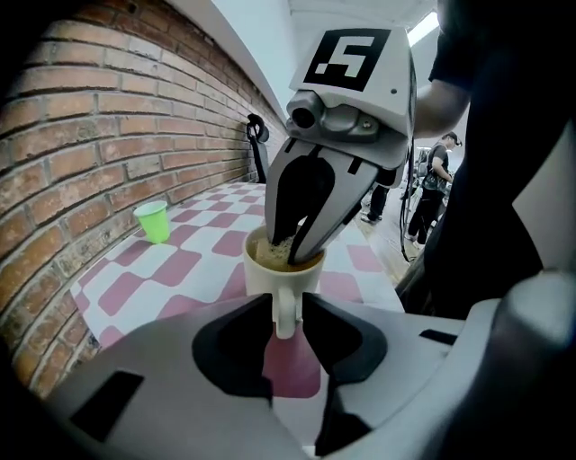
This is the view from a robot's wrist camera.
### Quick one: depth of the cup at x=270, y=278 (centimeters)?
That's 12.1 centimeters.

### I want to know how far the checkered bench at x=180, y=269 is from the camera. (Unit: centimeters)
Somewhere near 19.3 centimeters.

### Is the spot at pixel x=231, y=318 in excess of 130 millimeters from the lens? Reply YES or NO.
NO

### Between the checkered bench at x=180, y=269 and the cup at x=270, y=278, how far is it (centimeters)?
Roughly 18.6 centimeters.

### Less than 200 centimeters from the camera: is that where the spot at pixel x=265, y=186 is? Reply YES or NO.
YES

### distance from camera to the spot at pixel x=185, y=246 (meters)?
0.244 meters.

